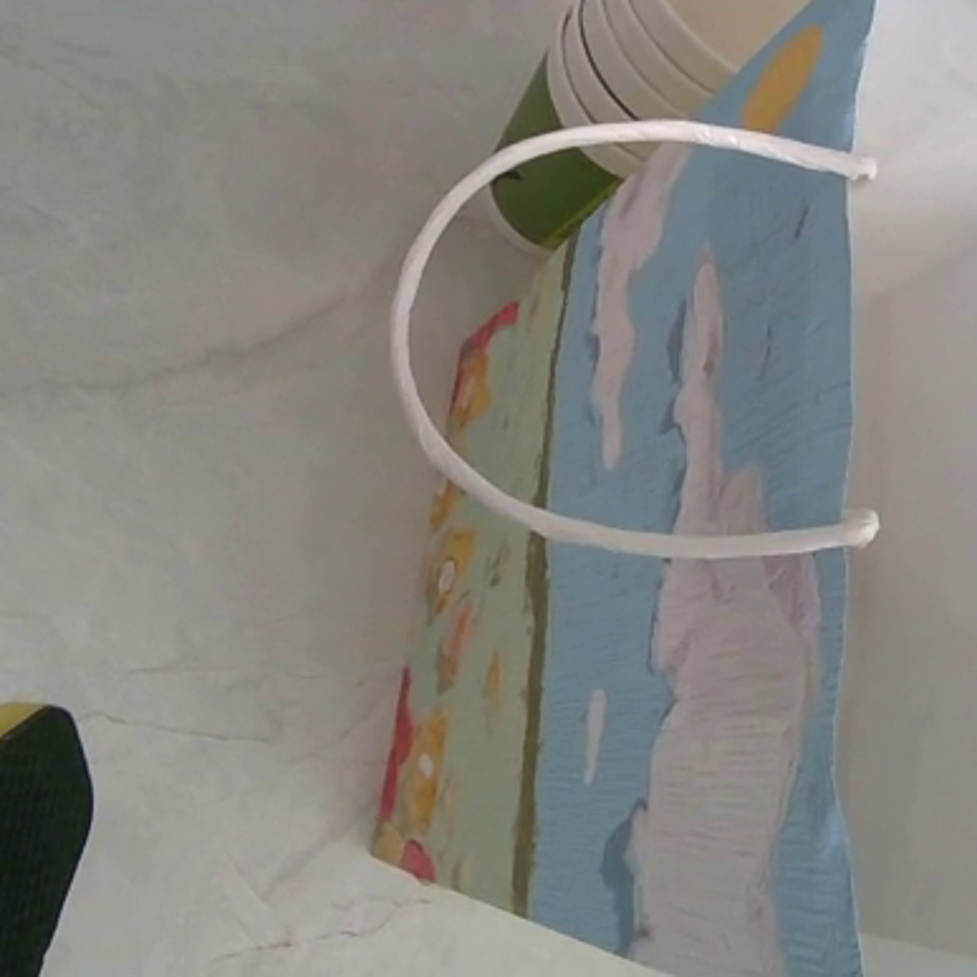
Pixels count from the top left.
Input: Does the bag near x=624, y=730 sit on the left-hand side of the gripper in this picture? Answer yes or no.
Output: No.
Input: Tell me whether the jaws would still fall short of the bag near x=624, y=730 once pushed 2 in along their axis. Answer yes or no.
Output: Yes.
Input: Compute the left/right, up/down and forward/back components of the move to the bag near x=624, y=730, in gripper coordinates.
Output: Right by 0.5 in, then down by 3.4 in, then forward by 3.5 in.
